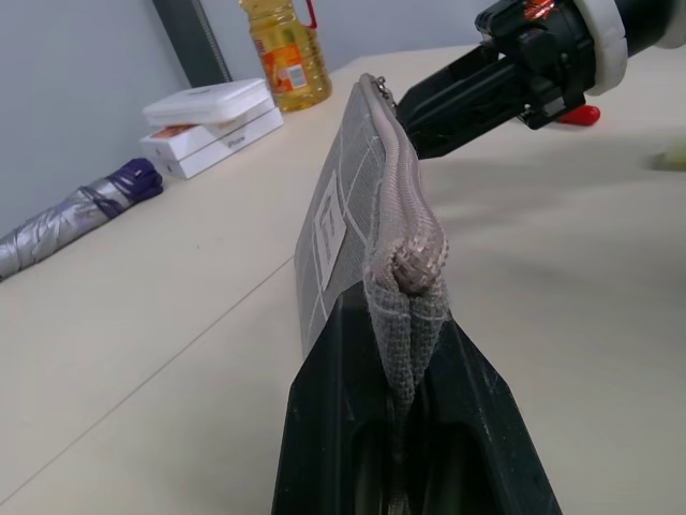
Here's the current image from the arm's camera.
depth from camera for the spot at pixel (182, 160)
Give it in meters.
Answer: Approximately 0.560 m.
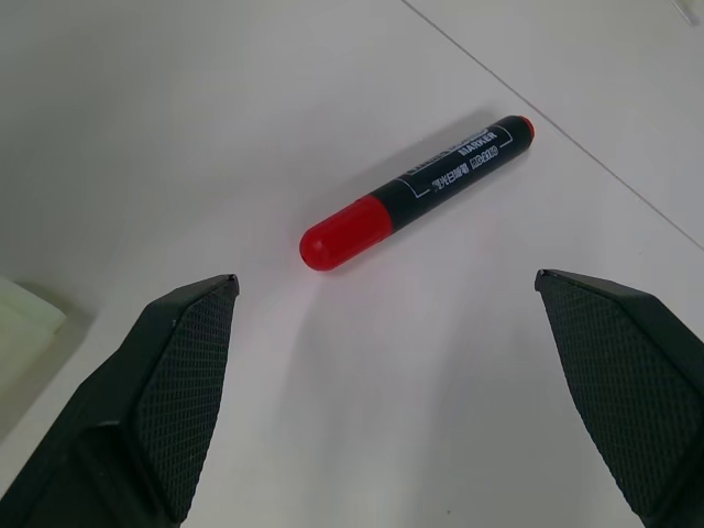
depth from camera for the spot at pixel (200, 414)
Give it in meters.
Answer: Approximately 0.076 m.
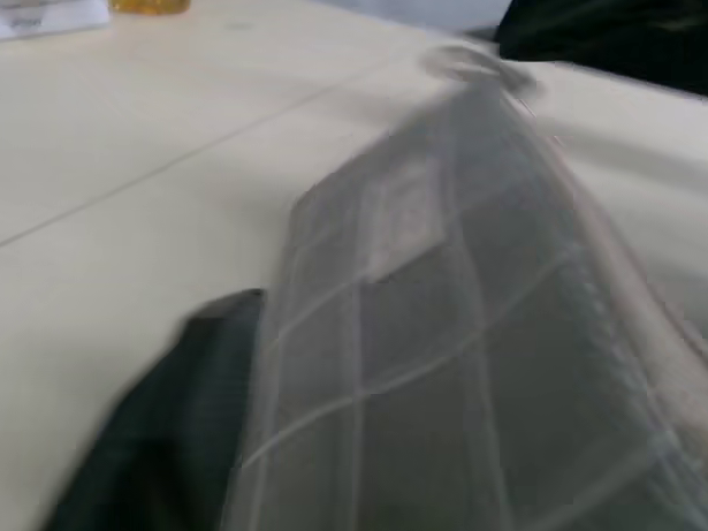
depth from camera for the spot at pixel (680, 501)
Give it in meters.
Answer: Approximately 0.065 m.
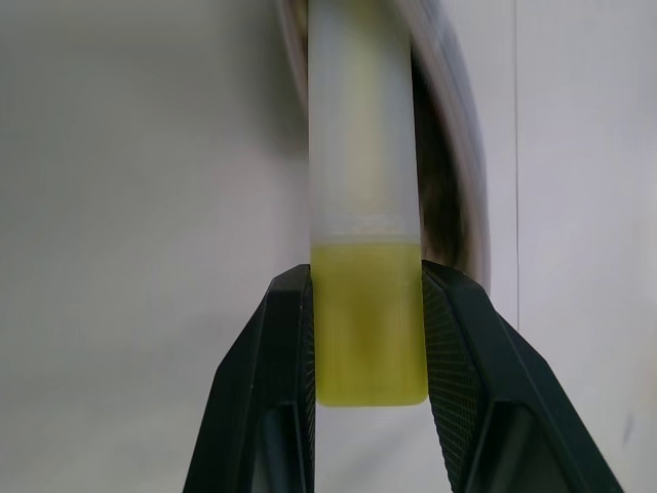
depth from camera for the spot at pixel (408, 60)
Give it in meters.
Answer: Approximately 0.099 m.
